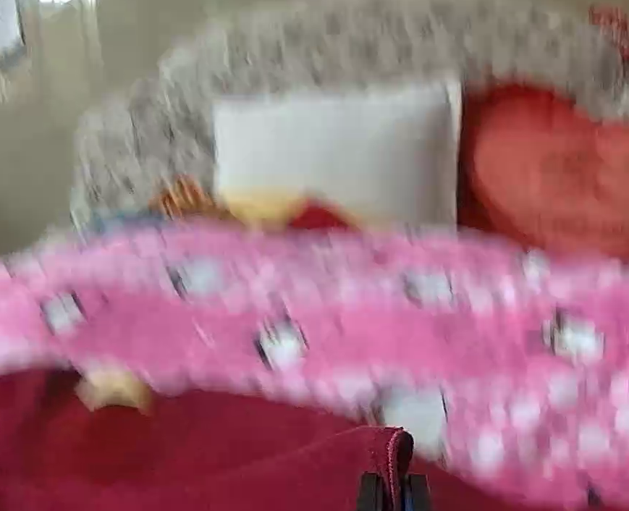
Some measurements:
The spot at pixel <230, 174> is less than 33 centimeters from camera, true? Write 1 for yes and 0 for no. 0
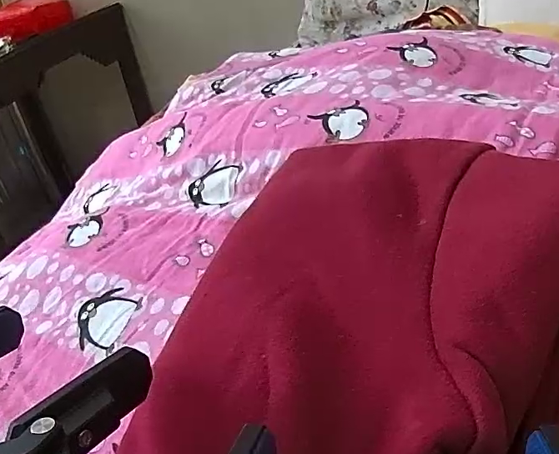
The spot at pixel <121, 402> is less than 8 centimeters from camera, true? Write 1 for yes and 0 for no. 0
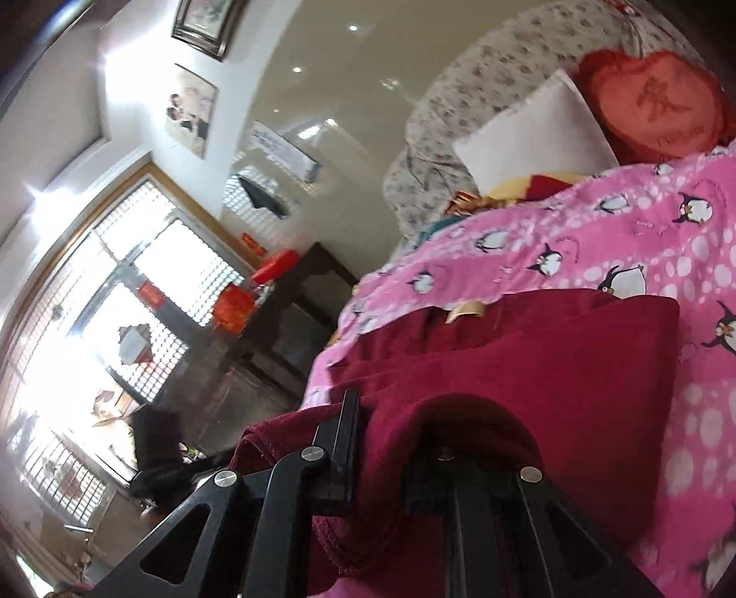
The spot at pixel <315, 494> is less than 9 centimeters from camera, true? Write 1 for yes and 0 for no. 1
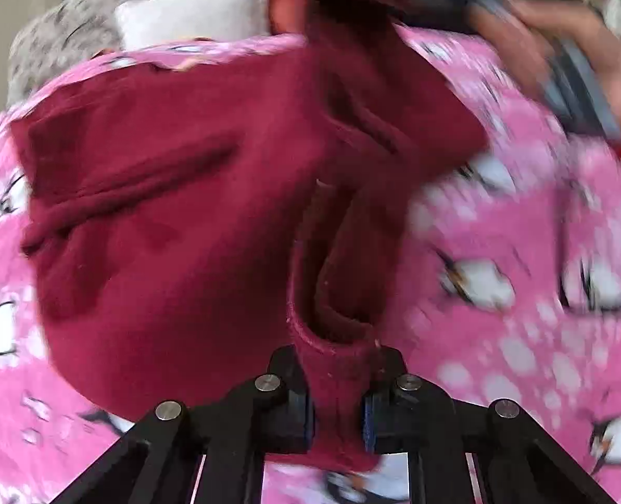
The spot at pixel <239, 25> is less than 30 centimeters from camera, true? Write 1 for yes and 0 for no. 0
